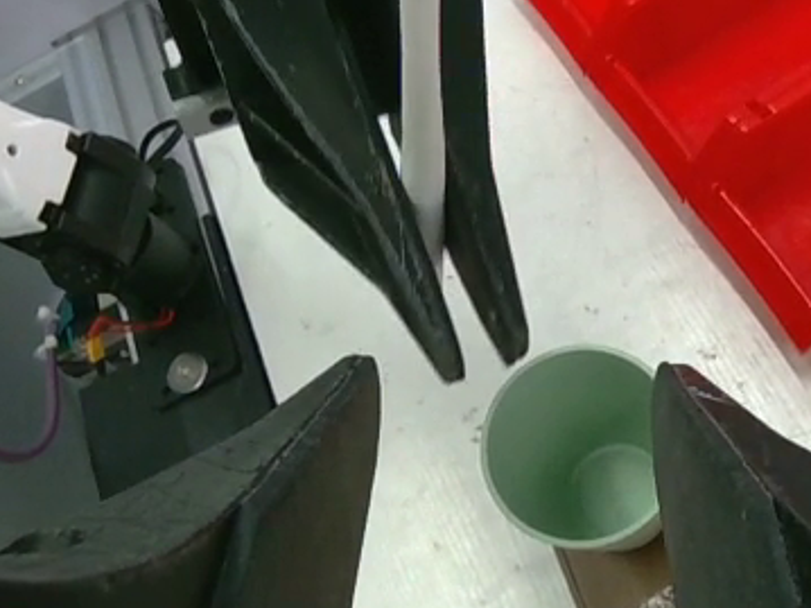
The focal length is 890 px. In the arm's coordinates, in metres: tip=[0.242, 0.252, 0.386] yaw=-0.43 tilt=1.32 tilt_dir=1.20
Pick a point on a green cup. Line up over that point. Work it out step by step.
Green cup: at (570, 421)
Where the gripper would land: (685, 601)
Gap right in the picture: about -0.045 m
Gap up in the picture: about 0.078 m
Picture right, in the arm's axes = (cos(yaw), sin(yaw)) = (cos(-0.43), sin(-0.43)) = (0.909, -0.417)
Picture up, in the arm's axes = (-sin(yaw), cos(yaw)) = (0.417, 0.909)
Move = gap right * picture right + gap up * picture up = -0.045 * (0.909, -0.417) + 0.078 * (0.417, 0.909) = (-0.008, 0.090) m
New position = tip + move = (0.242, 0.252) + (-0.008, 0.090) = (0.234, 0.342) m
Length of the move = sqrt((-0.008)^2 + 0.090^2) = 0.090 m
Lined up before moving (within 0.02 m)? 0.090 >= 0.02, so no
